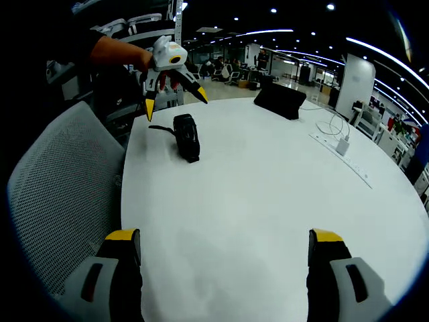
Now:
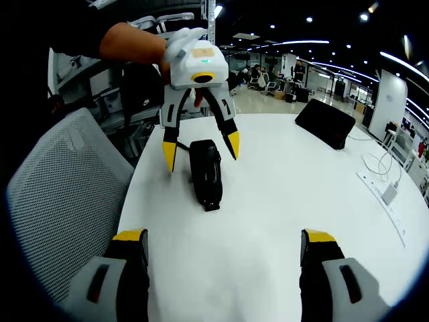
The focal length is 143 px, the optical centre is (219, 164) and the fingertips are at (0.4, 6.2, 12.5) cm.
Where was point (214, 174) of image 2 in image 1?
[193, 134]
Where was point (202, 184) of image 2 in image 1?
[186, 142]
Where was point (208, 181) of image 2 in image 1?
[189, 139]
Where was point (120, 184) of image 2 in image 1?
[115, 163]
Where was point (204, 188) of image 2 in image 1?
[188, 145]
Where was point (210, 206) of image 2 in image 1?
[191, 159]
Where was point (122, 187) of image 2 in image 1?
[116, 166]
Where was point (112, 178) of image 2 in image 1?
[108, 161]
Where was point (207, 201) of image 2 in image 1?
[189, 156]
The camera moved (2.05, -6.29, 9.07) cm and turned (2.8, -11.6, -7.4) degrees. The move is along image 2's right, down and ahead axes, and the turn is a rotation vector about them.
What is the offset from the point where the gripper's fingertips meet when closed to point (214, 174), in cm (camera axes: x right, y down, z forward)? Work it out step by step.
In image 1: (193, 134)
Lens distortion: small
Without the rotation = (193, 134) rotated by (-2.8, 11.6, 7.4) degrees = (226, 140)
Parallax in y = 140 - 174 = -34 px
Pixels from centre = 140 - 164 = -24 px
Depth = (focal length · move down - pixels from centre · move ahead) / parallax = (143 · (-6.29) - (-24) · 9.07) / (-34) = (-899.47 - (-217.68)) / (-34) = -681.79 / (-34) = 20.1 cm
Right of the camera = (x - centre x) · depth / focal length = (214 - 219) · 20.1 / 143 = -0.7 cm
Down from the camera = (y - centre y) · depth / focal length = (174 - 164) · 20.1 / 143 = 1.4 cm
From the fingertips = (right, down, depth) - fingertips = (-0.7, 1.4, 20.1) - (0.4, 6.2, 12.5) = (-1.1, -4.8, 7.6) cm
Is that point where the fingertips would close? no
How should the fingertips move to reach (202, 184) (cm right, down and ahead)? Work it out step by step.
In image 1: (186, 142)
Lens distortion: small
Without the rotation = (186, 142) rotated by (-2.8, 11.6, 7.4) degrees = (218, 147)
Parallax in y = 147 - 184 = -37 px
Pixels from centre = 147 - 164 = -17 px
Depth = (focal length · move down - pixels from centre · move ahead) / parallax = (143 · (-6.29) - (-17) · 9.07) / (-37) = (-899.47 - (-154.19)) / (-37) = -745.28 / (-37) = 20.1 cm
Right of the camera = (x - centre x) · depth / focal length = (202 - 219) · 20.1 / 143 = -2.4 cm
Down from the camera = (y - centre y) · depth / focal length = (184 - 164) · 20.1 / 143 = 2.8 cm
From the fingertips = (right, down, depth) - fingertips = (-2.4, 2.8, 20.1) - (0.4, 6.2, 12.5) = (-2.8, -3.4, 7.6) cm
Is that point where the fingertips would close? no
